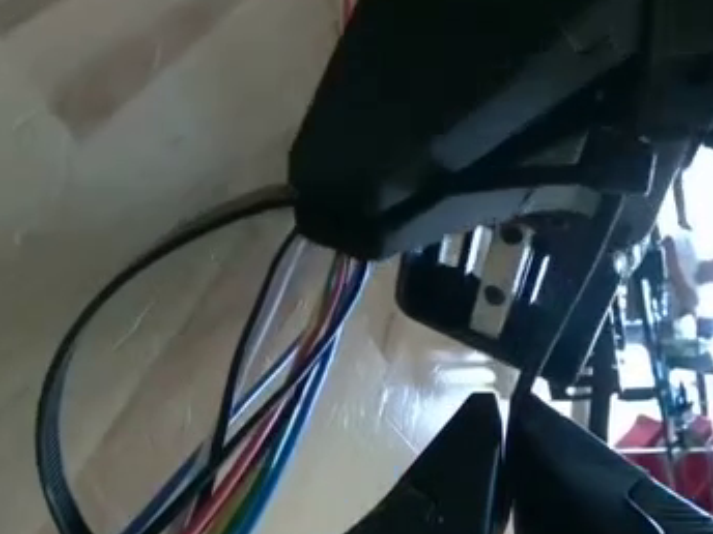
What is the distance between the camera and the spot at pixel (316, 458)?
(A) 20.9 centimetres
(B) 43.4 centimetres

(A)

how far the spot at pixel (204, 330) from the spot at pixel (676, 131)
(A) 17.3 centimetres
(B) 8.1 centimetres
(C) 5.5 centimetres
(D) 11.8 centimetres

(D)

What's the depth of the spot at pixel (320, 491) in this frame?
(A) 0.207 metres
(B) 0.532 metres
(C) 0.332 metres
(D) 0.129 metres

(A)

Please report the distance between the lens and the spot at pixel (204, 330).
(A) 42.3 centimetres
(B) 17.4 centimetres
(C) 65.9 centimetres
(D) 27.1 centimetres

(B)

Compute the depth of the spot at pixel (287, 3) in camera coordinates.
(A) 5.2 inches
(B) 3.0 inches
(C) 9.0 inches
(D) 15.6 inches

(C)

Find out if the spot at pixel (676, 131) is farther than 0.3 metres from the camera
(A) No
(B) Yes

(A)

